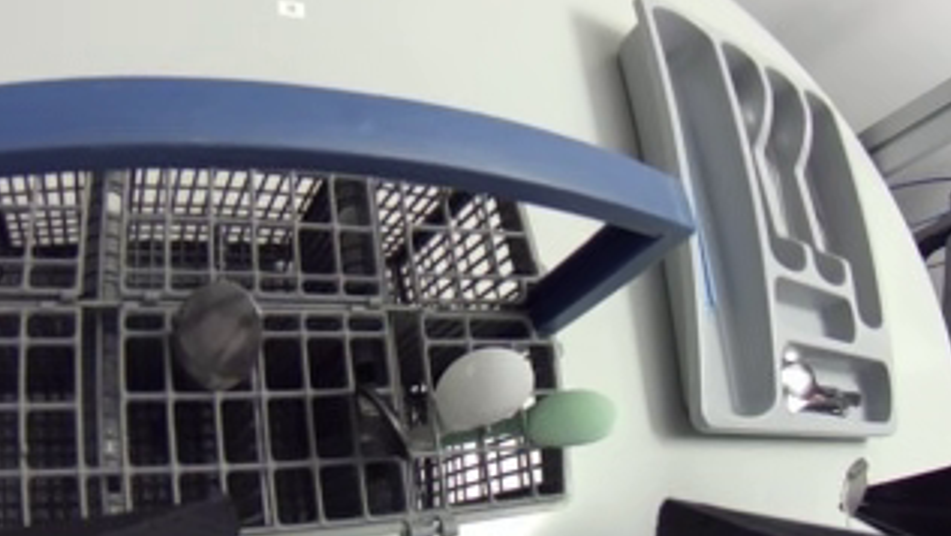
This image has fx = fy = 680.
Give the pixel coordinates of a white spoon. (x=483, y=389)
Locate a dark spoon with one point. (x=221, y=326)
